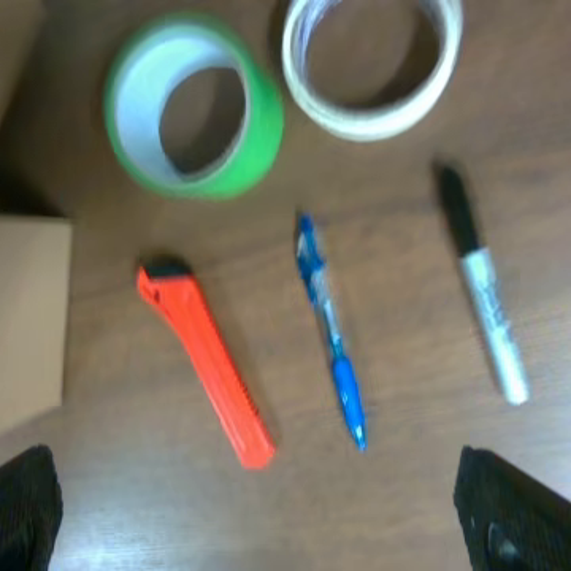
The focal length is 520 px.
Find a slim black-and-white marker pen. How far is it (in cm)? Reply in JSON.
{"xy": [476, 260], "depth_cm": 27.6}
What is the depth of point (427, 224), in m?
0.292
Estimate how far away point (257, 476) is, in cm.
33.9
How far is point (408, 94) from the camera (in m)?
0.287
